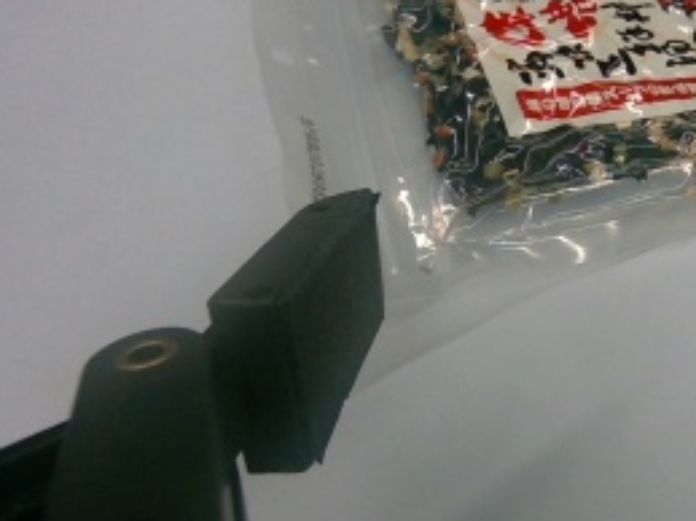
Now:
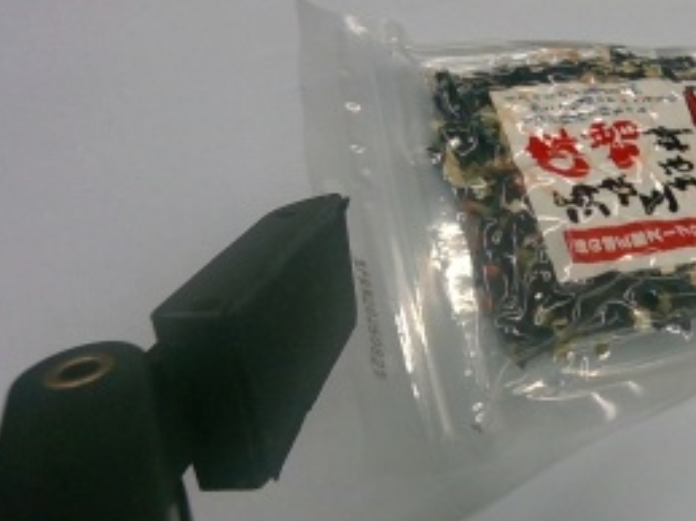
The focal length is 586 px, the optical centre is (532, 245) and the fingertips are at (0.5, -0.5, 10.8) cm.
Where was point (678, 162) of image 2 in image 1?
[637, 31]
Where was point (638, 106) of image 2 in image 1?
out of view
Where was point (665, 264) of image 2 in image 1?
[620, 120]
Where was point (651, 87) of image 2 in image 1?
out of view
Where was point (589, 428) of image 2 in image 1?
[540, 272]
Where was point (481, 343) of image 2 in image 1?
[430, 194]
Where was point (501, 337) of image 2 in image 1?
[450, 188]
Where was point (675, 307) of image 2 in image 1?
[631, 158]
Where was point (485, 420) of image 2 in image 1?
[432, 261]
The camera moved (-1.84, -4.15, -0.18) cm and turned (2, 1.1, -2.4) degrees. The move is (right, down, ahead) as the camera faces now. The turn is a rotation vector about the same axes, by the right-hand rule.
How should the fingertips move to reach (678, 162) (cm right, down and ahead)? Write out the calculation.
Same point in image 1: (637, 31)
Lens distortion: small
Without the rotation = (637, 31) rotated by (-2, -1.1, 2.4) degrees = (633, 59)
Parallax in y = 59 - 162 = -103 px
Pixels from centre = 59 - 245 = -186 px
Depth = (focal length * move down - pixels from centre * move ahead) / parallax = (586 * (-4.15) - (-186) * (-0.18)) / (-103) = (-2431.9 - 33.48) / (-103) = -2465.38 / (-103) = 23.9 cm
Right of the camera = (x - centre x) * depth / focal length = (678 - 532) * 23.9 / 586 = 6.0 cm
Down from the camera = (y - centre y) * depth / focal length = (162 - 245) * 23.9 / 586 = -3.4 cm
Offset = (right, down, depth) - fingertips = (6.0, -3.4, 23.9) - (0.5, -0.5, 10.8) = (5.5, -2.9, 13.1) cm
Between the fingers? no
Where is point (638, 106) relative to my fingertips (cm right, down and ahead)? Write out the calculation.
Same point in image 1: out of view, so can't triangulate
Depth ≈ 25.4 cm
Right of the camera = (x - centre x) * depth / focal length = (638 - 532) * 25.4 / 586 = 4.6 cm
Down from the camera = (y - centre y) * depth / focal length = (106 - 245) * 25.4 / 586 = -6.0 cm
Offset = (right, down, depth) - fingertips = (4.6, -6.0, 25.4) - (0.5, -0.5, 10.8) = (4.1, -5.5, 14.6) cm
Between the fingers? no
